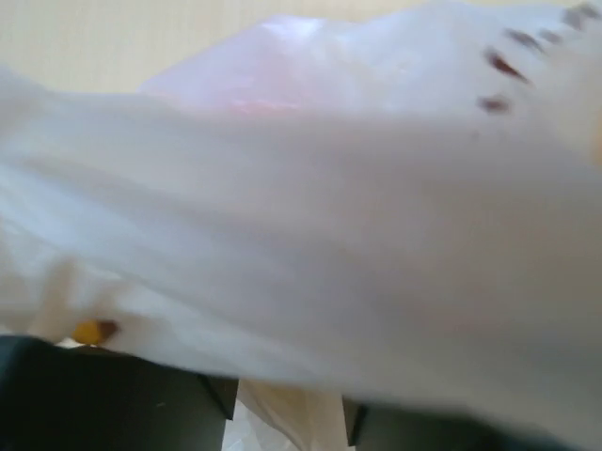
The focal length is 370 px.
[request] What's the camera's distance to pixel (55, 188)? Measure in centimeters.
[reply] 19.7
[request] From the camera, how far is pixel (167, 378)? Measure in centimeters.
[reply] 8.6
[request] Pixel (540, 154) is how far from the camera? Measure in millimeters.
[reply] 179
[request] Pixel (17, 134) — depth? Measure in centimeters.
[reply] 22.0
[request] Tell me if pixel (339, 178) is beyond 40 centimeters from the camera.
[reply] No.
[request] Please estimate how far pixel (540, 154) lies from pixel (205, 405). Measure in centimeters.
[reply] 18.6
